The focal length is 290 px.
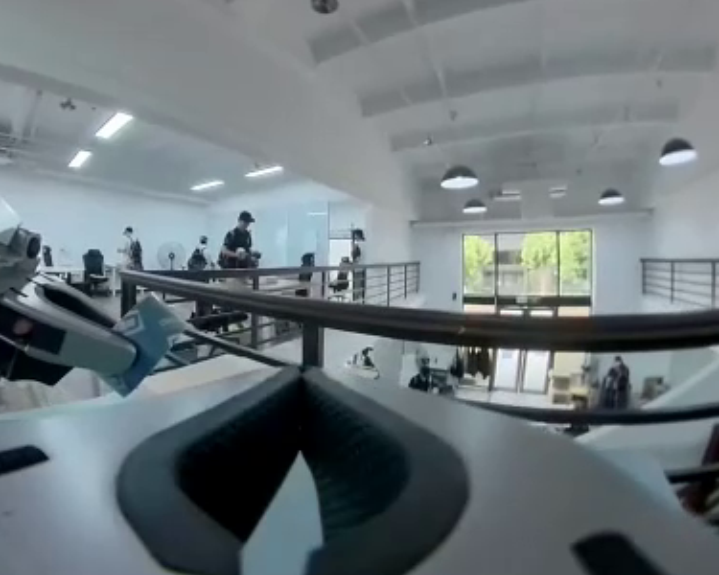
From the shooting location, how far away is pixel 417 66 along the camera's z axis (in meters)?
3.283

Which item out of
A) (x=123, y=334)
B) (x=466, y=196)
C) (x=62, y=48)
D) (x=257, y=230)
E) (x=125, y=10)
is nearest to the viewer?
(x=123, y=334)

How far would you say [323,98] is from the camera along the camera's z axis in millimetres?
3447

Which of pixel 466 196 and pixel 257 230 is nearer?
pixel 257 230

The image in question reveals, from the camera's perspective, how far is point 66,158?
3.563 meters

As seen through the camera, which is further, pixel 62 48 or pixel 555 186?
pixel 555 186

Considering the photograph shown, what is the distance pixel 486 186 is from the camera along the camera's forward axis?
587.3 centimetres

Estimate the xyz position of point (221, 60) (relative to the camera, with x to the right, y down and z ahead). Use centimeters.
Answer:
(-121.8, -209.5, 194.7)

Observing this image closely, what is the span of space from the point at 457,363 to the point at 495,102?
223.57 inches

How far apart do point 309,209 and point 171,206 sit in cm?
321.9

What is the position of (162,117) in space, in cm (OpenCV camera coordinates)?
(-150.1, -128.5, 163.9)

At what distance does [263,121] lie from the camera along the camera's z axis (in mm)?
2572

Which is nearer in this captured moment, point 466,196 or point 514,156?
point 514,156

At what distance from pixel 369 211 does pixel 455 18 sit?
3.362 metres

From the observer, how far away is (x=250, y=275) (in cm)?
249.2

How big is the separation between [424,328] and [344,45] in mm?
3550

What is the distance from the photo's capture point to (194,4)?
59.46 inches

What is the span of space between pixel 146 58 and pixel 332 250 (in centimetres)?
421.7

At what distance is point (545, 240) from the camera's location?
6.029 m

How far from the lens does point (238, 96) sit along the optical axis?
7.300 feet

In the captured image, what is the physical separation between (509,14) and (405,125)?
2.763 m

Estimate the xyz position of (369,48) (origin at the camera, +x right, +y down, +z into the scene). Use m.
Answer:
(0.244, -2.862, 2.820)

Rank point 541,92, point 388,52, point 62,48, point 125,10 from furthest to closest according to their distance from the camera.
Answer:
point 541,92 → point 388,52 → point 125,10 → point 62,48
